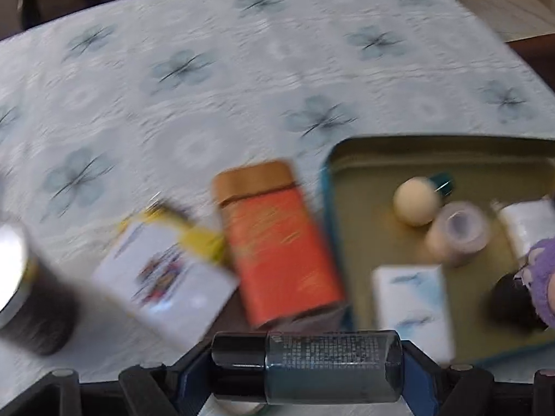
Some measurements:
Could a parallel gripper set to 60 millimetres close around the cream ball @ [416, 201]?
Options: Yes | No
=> Yes
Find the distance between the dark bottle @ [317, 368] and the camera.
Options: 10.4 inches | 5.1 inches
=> 5.1 inches
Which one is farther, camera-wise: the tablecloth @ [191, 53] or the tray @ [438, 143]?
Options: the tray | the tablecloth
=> the tablecloth
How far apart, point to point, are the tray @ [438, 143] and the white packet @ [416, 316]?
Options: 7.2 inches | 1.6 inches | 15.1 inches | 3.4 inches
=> 7.2 inches
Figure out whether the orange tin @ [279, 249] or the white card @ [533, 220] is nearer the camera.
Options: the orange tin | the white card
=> the orange tin
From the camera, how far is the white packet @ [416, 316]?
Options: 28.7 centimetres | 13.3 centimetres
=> 28.7 centimetres
